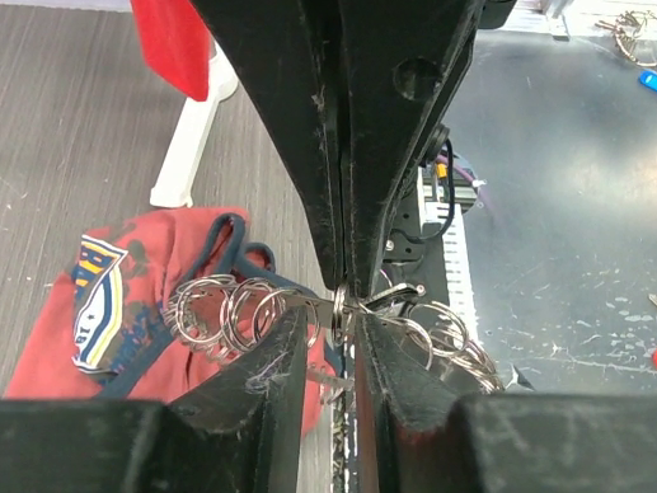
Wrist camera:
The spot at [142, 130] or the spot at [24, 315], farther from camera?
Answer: spot at [142, 130]
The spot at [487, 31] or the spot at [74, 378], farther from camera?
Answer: spot at [487, 31]
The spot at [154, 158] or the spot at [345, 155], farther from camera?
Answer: spot at [154, 158]
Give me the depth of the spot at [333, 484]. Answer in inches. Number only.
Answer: 15.9
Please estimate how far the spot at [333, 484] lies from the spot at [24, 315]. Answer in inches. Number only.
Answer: 12.4
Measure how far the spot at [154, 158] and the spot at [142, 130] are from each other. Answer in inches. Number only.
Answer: 1.6
